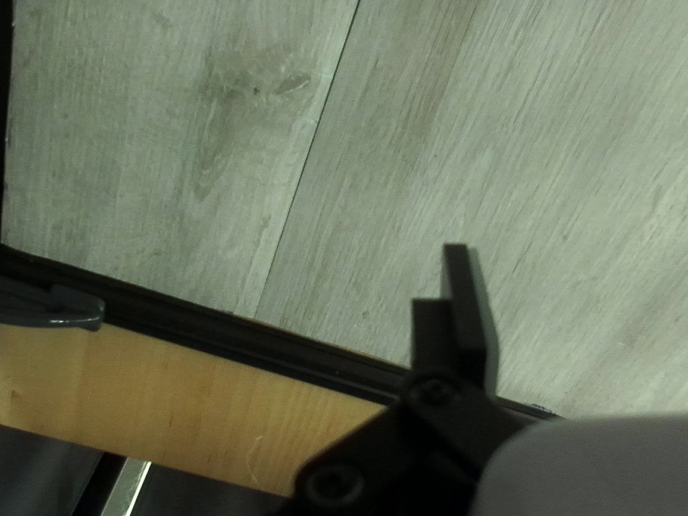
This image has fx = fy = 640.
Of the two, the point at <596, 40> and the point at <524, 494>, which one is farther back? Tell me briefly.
The more distant is the point at <596, 40>.
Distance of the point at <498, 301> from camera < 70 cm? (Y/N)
Y.
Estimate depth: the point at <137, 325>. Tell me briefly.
Somewhere near 41.1 cm.
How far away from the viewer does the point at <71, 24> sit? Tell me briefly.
Roughly 33.5 cm from the viewpoint.
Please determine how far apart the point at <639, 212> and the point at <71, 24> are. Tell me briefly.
About 32.0 cm, straight-line.
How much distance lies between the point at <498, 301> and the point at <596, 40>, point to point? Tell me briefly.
About 16.3 cm.
